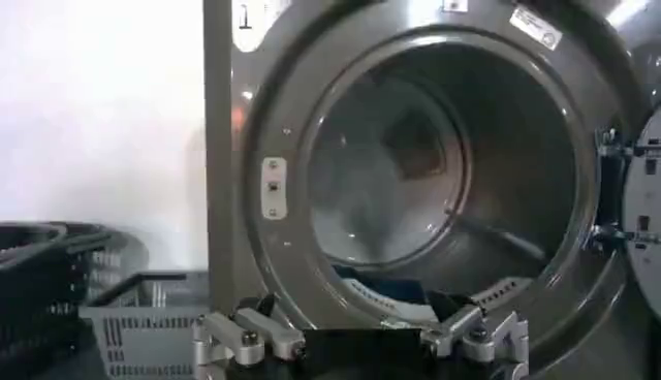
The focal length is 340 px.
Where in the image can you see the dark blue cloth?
[403, 289]

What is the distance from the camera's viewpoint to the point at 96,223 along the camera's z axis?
0.390 ft
